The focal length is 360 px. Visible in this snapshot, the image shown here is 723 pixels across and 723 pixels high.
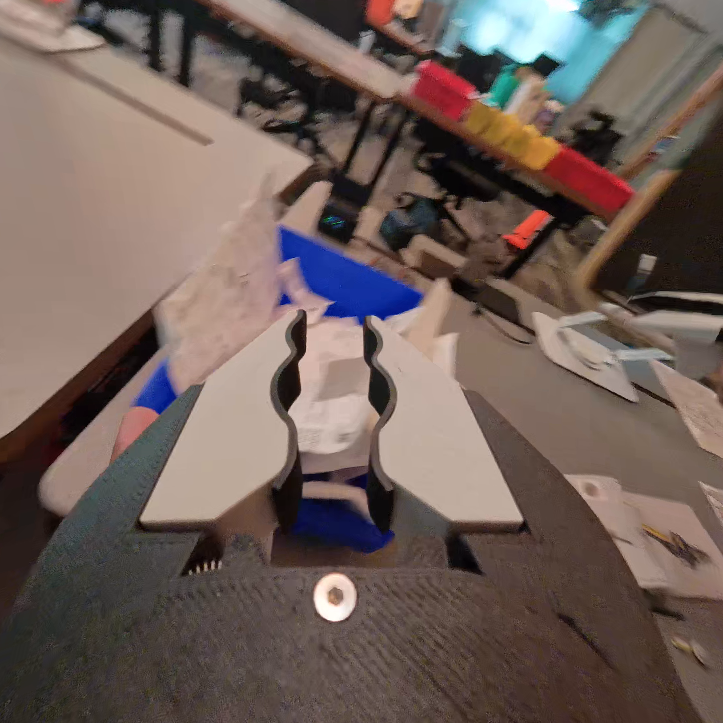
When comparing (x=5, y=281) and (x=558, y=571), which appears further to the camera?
(x=5, y=281)

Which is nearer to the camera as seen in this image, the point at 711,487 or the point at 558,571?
the point at 558,571

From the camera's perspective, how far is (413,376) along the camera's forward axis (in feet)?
0.33

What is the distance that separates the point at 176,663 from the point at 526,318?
85.1 centimetres

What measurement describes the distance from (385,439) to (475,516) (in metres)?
0.02

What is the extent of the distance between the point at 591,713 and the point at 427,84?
1944 millimetres

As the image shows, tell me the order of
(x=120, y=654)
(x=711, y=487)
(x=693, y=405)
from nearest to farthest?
(x=120, y=654), (x=711, y=487), (x=693, y=405)

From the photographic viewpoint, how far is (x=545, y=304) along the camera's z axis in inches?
34.77

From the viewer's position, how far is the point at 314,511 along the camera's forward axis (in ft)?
0.93

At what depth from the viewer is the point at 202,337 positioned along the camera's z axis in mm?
269

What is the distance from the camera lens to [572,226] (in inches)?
71.07

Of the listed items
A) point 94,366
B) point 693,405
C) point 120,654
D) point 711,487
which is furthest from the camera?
point 693,405

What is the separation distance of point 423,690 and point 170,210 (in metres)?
0.55

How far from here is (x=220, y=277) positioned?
0.28 m

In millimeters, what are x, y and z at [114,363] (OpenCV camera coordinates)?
(-235, 0, 326)

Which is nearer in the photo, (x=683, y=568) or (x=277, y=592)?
(x=277, y=592)

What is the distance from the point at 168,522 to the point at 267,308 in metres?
0.34

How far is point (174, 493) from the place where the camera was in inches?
2.64

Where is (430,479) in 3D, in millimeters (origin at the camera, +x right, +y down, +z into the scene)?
(13, 23, 73)

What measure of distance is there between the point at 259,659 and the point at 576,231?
18.648 feet

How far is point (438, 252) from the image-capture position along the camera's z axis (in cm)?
81.8

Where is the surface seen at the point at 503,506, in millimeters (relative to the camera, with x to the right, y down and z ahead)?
(26, 27, 69)

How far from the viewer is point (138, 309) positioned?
345mm
